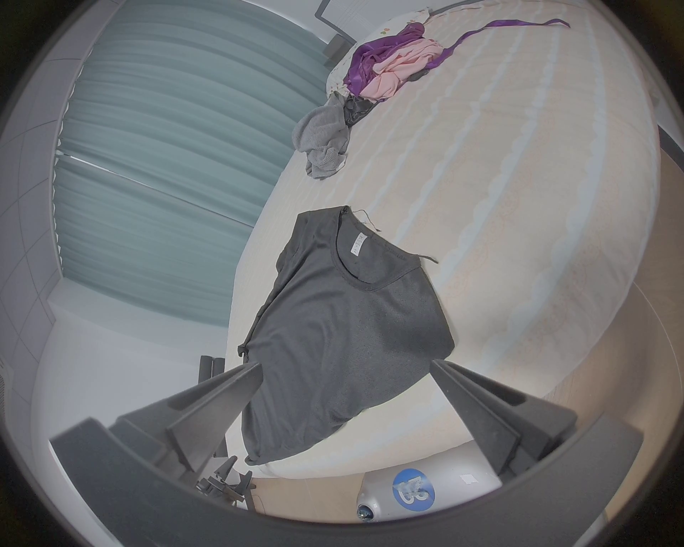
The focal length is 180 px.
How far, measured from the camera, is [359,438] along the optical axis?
0.165m

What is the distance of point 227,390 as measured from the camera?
6.0 centimetres

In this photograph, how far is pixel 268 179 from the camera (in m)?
1.426

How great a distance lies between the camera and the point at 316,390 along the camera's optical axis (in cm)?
23.8

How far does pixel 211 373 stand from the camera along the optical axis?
5.858ft

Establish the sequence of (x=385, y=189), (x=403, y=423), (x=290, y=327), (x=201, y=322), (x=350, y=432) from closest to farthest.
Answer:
(x=403, y=423)
(x=350, y=432)
(x=385, y=189)
(x=290, y=327)
(x=201, y=322)

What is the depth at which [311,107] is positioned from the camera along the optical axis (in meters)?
1.145

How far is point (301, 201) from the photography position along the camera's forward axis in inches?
21.32

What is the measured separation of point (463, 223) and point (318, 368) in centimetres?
25.5

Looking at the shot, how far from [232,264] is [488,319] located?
212.1cm

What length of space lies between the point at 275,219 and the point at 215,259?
139.5 centimetres

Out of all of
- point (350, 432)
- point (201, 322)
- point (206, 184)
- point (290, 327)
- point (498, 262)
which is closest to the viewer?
point (498, 262)

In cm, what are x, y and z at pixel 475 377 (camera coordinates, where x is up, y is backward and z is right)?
(-4.4, -6.1, 5.7)

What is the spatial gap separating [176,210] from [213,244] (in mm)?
481

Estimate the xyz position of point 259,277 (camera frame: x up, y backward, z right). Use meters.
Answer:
(-0.014, -0.662, -0.310)

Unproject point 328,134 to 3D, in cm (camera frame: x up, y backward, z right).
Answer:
(34.2, -38.8, -3.2)

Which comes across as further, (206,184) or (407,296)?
(206,184)

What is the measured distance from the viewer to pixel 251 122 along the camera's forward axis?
1086 millimetres

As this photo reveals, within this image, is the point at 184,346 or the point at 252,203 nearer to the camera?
the point at 252,203

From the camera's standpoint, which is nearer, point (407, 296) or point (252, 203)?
point (407, 296)

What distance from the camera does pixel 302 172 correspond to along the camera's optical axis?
65.9 centimetres

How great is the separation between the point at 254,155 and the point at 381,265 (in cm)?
160.2

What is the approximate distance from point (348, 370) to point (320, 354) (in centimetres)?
6.4
